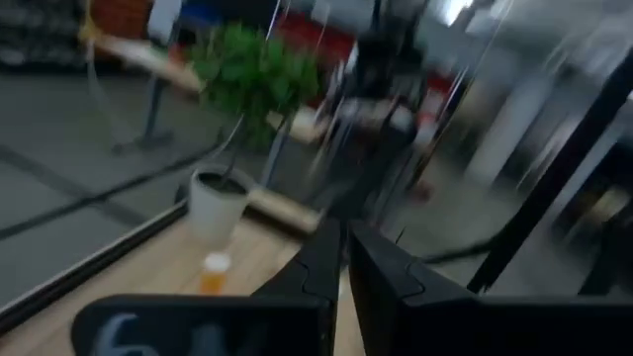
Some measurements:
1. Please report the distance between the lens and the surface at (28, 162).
2.074 m
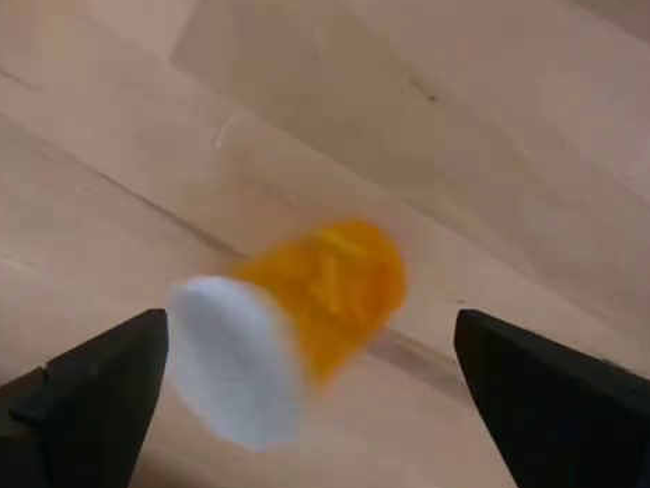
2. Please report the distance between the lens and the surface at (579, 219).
0.171 m
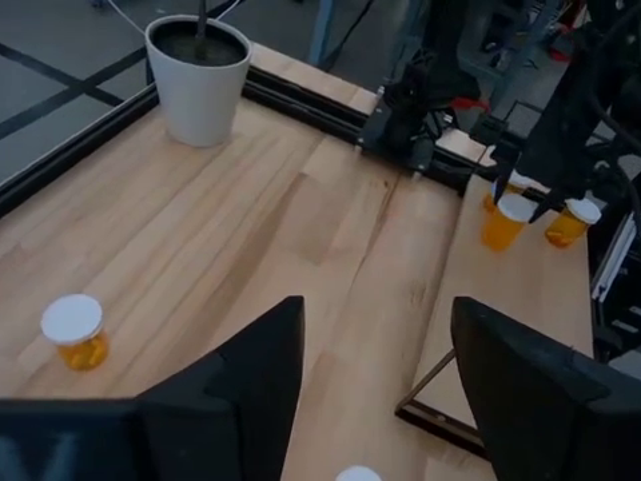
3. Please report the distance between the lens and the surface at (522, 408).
0.071 m
